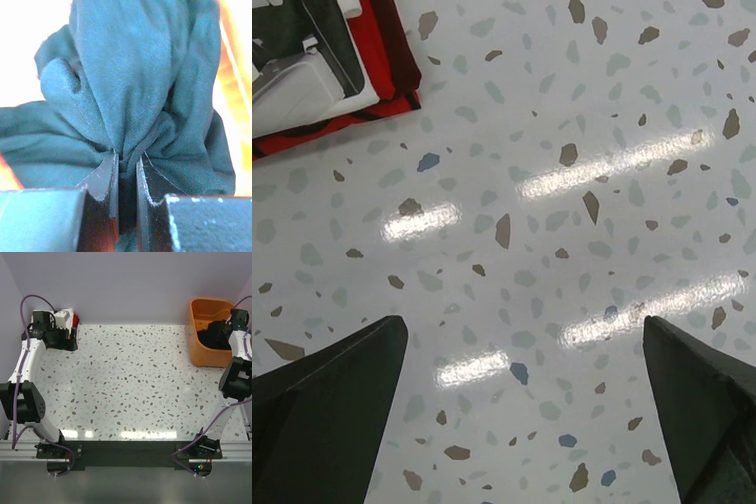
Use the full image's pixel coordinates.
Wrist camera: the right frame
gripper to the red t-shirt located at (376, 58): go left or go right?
left
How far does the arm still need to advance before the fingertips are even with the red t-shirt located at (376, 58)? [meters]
0.188
